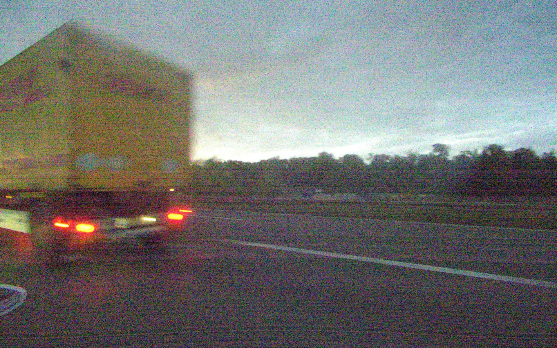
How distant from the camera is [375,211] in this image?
13449 millimetres

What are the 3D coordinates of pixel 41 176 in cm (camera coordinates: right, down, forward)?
(-423, -5, 507)

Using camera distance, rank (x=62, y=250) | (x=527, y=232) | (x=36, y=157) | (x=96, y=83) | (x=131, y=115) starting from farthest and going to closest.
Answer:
(x=527, y=232)
(x=36, y=157)
(x=62, y=250)
(x=131, y=115)
(x=96, y=83)

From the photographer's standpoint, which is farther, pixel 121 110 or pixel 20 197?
pixel 20 197

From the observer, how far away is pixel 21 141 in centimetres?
567

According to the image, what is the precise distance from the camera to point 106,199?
461 cm

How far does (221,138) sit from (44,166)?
10.4 feet

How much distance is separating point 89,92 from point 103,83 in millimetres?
403

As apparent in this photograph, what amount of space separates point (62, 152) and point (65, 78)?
1140mm

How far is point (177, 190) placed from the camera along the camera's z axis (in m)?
5.13

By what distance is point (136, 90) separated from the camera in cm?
449

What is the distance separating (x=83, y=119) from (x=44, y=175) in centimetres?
159

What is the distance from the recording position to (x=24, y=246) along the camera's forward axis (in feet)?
22.1

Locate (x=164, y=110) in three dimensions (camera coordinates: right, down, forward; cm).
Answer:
(-199, -116, 495)

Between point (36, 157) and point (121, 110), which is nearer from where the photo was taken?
point (121, 110)

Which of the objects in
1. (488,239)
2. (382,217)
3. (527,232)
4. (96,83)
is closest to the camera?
(96,83)

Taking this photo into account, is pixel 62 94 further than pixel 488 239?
No

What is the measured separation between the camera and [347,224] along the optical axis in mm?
10532

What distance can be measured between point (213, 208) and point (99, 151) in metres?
14.4

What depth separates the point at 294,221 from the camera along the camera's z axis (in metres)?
11.3

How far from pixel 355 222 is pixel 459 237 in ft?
13.1

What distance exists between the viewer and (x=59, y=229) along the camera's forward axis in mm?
4807

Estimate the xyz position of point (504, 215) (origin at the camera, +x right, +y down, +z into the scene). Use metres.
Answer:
(8.84, 1.38, 11.13)
